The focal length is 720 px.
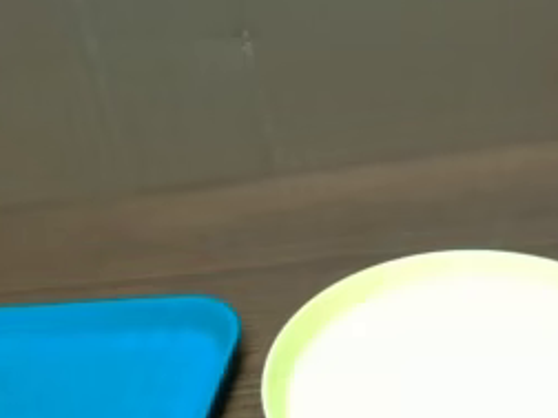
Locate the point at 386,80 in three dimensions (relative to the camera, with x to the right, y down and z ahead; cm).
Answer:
(8.9, -10.7, 60.3)

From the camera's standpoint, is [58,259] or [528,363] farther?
[58,259]

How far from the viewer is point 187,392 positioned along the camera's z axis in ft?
1.310

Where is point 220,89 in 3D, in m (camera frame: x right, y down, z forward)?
(-0.052, -0.106, 0.634)

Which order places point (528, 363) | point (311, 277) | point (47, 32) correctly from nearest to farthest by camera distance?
1. point (528, 363)
2. point (311, 277)
3. point (47, 32)

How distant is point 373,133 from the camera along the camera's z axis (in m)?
0.626

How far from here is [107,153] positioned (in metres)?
0.685

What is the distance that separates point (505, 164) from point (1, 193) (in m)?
0.485

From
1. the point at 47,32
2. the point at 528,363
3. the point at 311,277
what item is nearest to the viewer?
the point at 528,363

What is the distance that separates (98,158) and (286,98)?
0.197m

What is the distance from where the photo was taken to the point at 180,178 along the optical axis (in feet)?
2.225

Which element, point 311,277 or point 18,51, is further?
point 18,51

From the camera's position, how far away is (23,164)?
0.709m

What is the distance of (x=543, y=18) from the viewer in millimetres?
556

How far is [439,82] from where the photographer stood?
59.5 cm

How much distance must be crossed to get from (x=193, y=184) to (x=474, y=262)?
0.337 m

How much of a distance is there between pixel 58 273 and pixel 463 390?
33.4cm

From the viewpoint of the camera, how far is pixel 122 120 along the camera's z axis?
26.20 inches

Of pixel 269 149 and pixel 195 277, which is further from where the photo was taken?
pixel 269 149

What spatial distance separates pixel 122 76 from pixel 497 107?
326mm

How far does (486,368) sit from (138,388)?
0.191m

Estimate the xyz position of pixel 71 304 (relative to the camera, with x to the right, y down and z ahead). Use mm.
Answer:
(-140, 64, 480)

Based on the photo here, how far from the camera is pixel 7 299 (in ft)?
1.755
